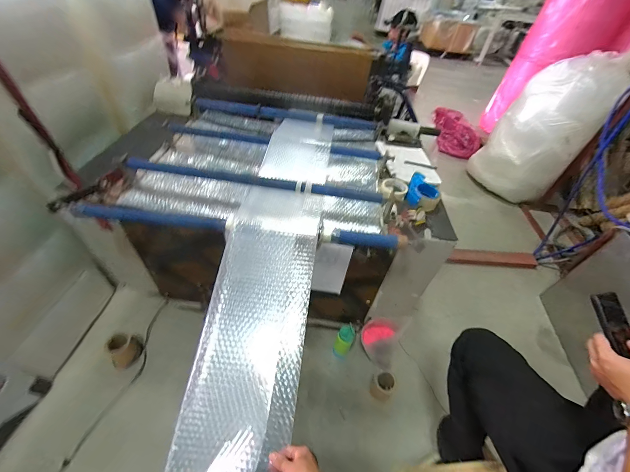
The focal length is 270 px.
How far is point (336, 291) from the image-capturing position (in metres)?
1.043

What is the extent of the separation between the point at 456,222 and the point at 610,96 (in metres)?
1.291

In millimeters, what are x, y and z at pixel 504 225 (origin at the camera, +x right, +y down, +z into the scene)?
(1679, -97, 2396)

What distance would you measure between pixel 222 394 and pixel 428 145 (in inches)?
81.34

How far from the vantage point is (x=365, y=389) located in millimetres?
1202

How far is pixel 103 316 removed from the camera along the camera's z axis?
1.370 meters

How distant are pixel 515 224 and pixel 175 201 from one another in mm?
2649

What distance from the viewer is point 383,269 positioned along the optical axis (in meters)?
0.963

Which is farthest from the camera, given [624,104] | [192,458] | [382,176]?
[624,104]

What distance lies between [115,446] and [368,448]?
3.333 feet

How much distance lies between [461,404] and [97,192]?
1306 mm

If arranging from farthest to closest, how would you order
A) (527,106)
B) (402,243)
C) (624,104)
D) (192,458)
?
1. (527,106)
2. (624,104)
3. (402,243)
4. (192,458)

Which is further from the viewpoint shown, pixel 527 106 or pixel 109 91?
pixel 527 106

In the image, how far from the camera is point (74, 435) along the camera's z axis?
3.435 ft

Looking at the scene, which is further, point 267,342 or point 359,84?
point 359,84

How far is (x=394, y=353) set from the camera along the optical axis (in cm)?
121.5

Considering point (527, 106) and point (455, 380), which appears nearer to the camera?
point (455, 380)

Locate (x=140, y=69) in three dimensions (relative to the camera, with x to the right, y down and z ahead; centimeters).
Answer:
(-77.9, -74.4, 121.0)

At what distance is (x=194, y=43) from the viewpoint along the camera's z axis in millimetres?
1281

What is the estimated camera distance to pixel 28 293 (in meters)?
1.085

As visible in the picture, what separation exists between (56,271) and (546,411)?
68.01 inches

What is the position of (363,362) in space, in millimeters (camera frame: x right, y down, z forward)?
(221, 579, 1242)

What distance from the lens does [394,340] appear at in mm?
1193
